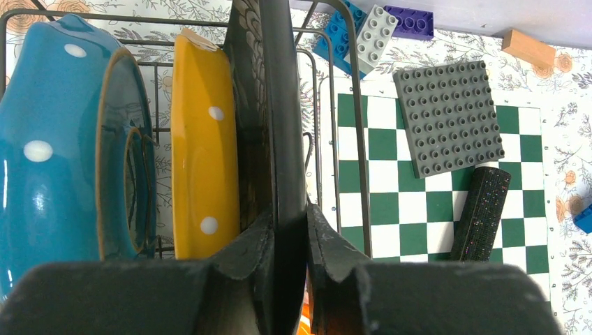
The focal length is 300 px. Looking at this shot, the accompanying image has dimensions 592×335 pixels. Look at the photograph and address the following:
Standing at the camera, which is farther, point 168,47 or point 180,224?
point 168,47

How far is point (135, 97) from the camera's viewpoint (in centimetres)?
19.2

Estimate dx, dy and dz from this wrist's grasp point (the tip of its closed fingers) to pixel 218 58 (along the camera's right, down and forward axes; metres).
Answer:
(-0.038, -0.076, 0.003)

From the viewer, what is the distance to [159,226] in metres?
0.29

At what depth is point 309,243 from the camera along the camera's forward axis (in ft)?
0.30

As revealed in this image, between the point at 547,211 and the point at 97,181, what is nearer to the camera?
the point at 97,181

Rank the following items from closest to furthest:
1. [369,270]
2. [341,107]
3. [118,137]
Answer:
[369,270]
[118,137]
[341,107]

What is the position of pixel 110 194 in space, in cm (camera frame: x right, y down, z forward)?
(-8.9, 1.1, 14.2)

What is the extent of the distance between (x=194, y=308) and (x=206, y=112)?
0.376 feet

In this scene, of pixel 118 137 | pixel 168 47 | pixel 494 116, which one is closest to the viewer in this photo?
pixel 118 137

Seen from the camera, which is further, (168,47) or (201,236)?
(168,47)

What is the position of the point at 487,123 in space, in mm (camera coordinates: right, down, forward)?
(239, -60, 374)

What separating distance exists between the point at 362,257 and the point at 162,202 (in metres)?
0.26

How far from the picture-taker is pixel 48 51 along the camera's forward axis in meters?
0.13

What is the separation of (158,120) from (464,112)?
0.35 meters

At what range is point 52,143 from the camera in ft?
0.38

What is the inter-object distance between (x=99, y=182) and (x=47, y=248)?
1.23 inches

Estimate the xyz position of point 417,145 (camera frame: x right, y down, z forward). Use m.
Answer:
(0.140, -0.029, 0.348)

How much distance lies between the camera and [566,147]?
417 mm

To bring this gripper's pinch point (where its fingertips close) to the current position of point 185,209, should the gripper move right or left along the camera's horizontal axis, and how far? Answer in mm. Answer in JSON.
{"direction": "left", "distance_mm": 45}

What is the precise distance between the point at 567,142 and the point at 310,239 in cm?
49.8

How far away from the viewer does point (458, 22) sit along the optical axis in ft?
1.24

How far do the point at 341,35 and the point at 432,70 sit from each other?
0.12m

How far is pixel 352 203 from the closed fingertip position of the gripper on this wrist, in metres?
0.20

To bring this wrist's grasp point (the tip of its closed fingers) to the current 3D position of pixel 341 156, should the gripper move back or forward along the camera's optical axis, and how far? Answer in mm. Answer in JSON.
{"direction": "forward", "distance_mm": 187}

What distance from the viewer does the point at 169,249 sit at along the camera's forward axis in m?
0.29

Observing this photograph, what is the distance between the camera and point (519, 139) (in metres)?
0.40
